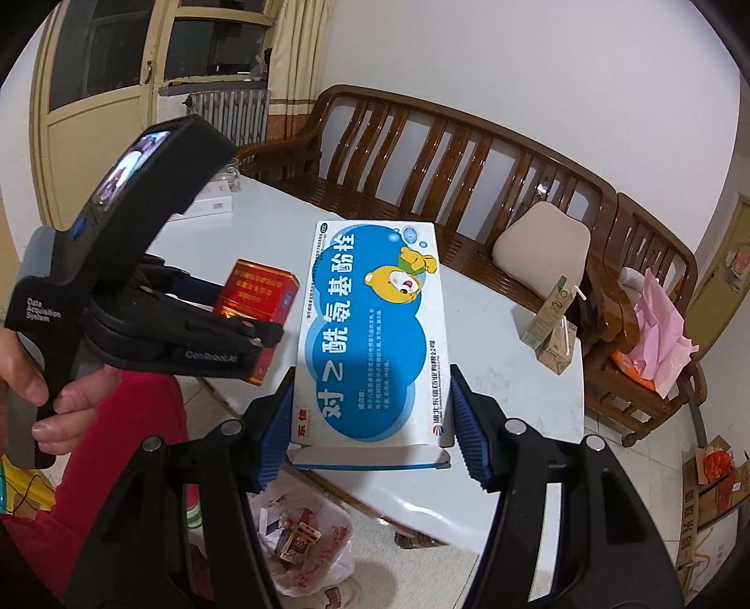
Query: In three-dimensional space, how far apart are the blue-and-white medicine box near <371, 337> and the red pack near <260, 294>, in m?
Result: 0.126 m.
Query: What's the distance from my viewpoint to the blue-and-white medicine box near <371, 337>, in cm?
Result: 11.3 cm.
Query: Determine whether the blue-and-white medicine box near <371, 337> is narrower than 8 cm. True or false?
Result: True.
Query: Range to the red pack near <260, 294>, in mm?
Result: 204 mm.
